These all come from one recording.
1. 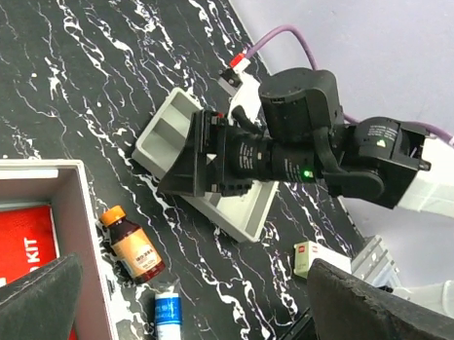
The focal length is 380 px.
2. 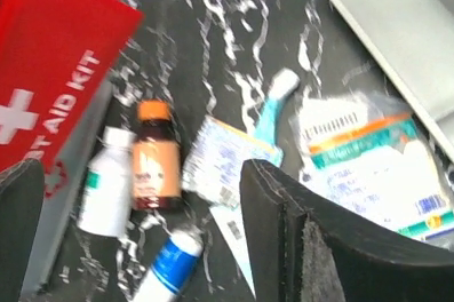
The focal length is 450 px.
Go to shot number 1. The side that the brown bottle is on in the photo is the left.
